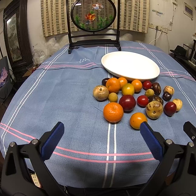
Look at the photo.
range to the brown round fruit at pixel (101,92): 241mm
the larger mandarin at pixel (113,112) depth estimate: 189mm
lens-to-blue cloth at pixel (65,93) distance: 279mm
